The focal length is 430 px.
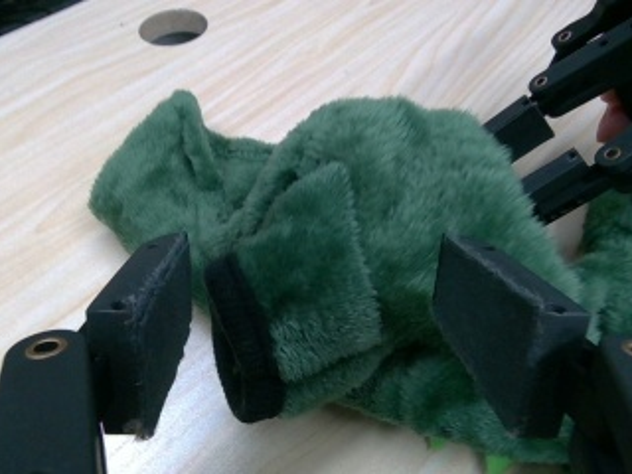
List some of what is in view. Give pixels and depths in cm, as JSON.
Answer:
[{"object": "cloth", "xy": [301, 277], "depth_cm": 11.3}]

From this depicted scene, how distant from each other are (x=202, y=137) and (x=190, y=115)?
0.043ft

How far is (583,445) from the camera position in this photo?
0.067 metres

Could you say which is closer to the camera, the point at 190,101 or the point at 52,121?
the point at 190,101

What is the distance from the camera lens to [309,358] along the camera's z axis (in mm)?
115

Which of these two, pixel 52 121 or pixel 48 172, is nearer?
pixel 48 172

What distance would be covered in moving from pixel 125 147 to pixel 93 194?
0.026 metres

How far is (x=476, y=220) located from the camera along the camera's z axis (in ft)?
0.391

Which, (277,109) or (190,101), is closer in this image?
(190,101)

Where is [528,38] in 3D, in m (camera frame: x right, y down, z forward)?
(0.143, -0.135, 0.304)

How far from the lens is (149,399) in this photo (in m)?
0.071

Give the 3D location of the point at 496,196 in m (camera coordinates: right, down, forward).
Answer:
(0.050, -0.011, 0.126)

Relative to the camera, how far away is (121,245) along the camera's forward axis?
7.62 inches

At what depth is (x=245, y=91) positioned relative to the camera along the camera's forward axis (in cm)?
26.1

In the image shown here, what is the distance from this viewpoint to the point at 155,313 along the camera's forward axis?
0.074 meters

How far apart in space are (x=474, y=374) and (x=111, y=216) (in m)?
0.154

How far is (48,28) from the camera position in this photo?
11.68 inches

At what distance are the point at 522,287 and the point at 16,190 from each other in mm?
235
